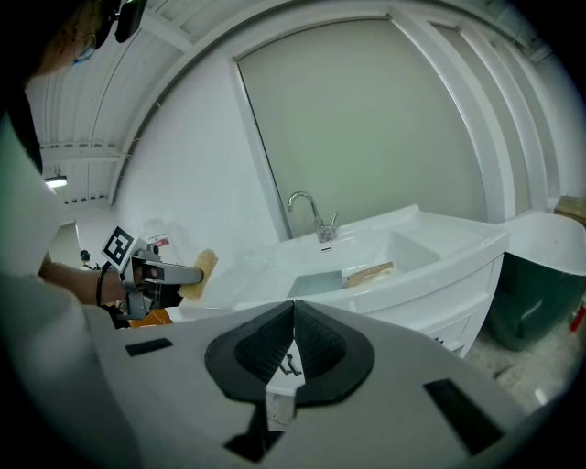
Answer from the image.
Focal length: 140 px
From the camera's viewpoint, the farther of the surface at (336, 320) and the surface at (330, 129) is the surface at (330, 129).
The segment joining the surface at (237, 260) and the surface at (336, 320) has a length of 92.3 cm.
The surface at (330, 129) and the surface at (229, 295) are 102.2 cm apart.
